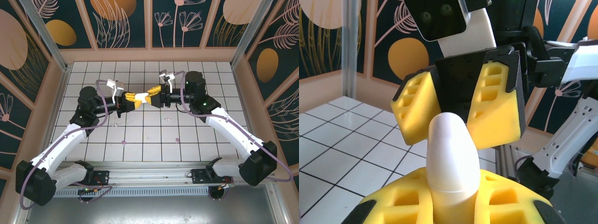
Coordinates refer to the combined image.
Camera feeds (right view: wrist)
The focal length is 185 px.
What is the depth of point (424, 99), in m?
0.14
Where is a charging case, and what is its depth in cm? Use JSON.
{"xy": [452, 158], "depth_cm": 6.6}
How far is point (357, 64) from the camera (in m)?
0.80
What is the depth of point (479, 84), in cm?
12.1
